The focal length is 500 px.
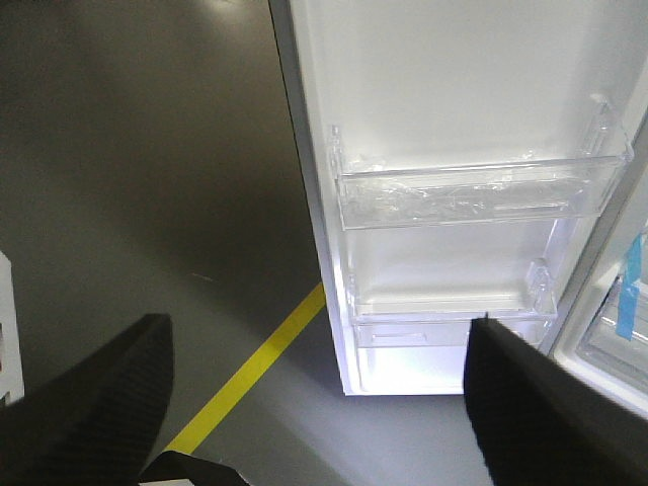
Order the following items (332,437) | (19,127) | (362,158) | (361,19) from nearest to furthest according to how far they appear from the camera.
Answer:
(361,19), (362,158), (332,437), (19,127)

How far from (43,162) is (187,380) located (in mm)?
1180

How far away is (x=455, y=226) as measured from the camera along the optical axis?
656 millimetres

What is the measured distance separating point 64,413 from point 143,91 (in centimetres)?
226.9

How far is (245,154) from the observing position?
175.1cm

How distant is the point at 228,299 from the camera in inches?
53.16

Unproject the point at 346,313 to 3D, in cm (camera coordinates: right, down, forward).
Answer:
(3.7, 13.2, 76.5)

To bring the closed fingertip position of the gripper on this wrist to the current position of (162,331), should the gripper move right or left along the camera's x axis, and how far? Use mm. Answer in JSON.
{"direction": "left", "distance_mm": 35}

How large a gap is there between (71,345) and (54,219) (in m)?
0.542

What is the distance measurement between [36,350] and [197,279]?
0.444m

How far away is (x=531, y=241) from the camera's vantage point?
2.236 feet

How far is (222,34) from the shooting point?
7.753 ft

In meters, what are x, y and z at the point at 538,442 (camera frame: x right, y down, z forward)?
(0.037, 0.037, 0.086)

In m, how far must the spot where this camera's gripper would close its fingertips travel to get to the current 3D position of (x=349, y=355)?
0.797

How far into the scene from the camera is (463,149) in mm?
559

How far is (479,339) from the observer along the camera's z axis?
119 mm

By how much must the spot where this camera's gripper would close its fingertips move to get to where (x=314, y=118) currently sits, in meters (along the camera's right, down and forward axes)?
(-0.008, -0.134, 0.360)

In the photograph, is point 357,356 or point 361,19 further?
point 357,356

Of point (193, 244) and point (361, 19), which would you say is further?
point (193, 244)

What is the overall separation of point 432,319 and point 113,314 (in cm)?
95.3

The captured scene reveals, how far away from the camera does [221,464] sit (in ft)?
3.515

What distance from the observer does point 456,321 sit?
77.2cm

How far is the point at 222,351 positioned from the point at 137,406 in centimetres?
120.0

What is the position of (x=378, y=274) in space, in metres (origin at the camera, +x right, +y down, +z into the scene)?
(0.082, 0.070, 0.738)

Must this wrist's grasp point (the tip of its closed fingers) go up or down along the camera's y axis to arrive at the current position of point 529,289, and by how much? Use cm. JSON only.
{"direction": "down", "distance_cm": 6.1}

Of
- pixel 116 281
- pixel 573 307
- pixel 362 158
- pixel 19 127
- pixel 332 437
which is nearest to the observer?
pixel 362 158

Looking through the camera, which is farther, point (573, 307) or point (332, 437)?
point (332, 437)
